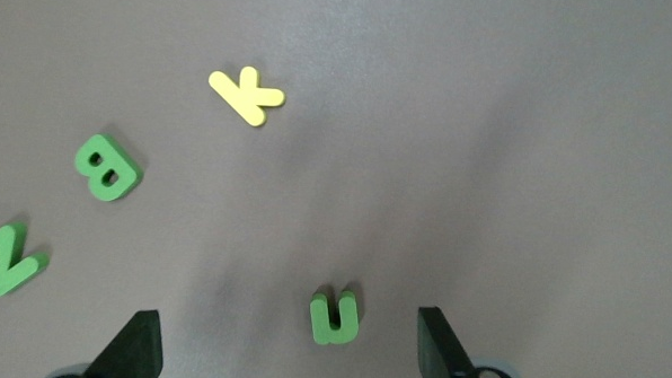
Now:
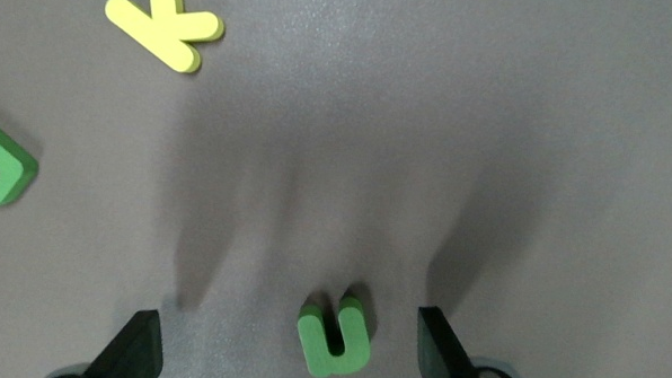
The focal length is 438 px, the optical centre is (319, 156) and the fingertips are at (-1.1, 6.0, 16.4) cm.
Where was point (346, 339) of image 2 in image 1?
[342, 318]
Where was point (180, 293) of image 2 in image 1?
[230, 277]
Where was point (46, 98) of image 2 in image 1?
[156, 130]
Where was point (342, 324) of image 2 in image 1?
[340, 308]
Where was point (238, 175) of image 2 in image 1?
[280, 197]
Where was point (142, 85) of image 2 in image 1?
[224, 129]
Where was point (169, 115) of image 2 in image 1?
[239, 152]
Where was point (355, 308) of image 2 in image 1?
[351, 298]
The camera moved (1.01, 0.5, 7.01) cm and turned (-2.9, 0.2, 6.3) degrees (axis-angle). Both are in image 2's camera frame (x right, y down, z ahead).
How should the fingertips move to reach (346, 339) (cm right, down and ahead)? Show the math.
Match in image 1: (342, 318)
Lens distortion: small
Corrected for the turn = (342, 318) rotated by (2.9, -0.2, -6.3) degrees = (356, 290)
Parallax in y = 290 - 339 = -49 px
Pixels from centre = 290 - 156 = 134 px
Depth = (focal length * move down - pixels from centre * move ahead) / parallax = (438 * 0.5 - 134 * 7.01) / (-49) = (219 - 939.34) / (-49) = -720.34 / (-49) = 14.7 cm
Right of the camera = (x - centre x) * depth / focal length = (346 - 319) * 14.7 / 438 = 0.9 cm
Down from the camera = (y - centre y) * depth / focal length = (339 - 156) * 14.7 / 438 = 6.1 cm
From the fingertips = (right, down, depth) - fingertips = (0.9, 6.1, 14.7) - (-1.1, 6.0, 16.4) = (2.0, 0.1, -1.7) cm
Would closing now pinch that exact spot? yes
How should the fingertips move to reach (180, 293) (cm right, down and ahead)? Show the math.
Match in image 1: (230, 277)
Lens distortion: small
Corrected for the turn = (230, 277) rotated by (2.9, -0.2, -6.3) degrees = (242, 263)
Parallax in x = 242 - 180 = 62 px
Pixels from centre = 242 - 319 = -77 px
Depth = (focal length * move right - pixels from centre * move ahead) / parallax = (438 * 1.01 - (-77) * 7.01) / 62 = (442.38 - (-539.77)) / 62 = 982.15 / 62 = 15.8 cm
Right of the camera = (x - centre x) * depth / focal length = (180 - 319) * 15.8 / 438 = -5.0 cm
Down from the camera = (y - centre y) * depth / focal length = (293 - 156) * 15.8 / 438 = 4.9 cm
From the fingertips = (right, down, depth) - fingertips = (-5.0, 4.9, 15.8) - (-1.1, 6.0, 16.4) = (-3.9, -1.1, -0.6) cm
Would closing now pinch that exact spot? maybe
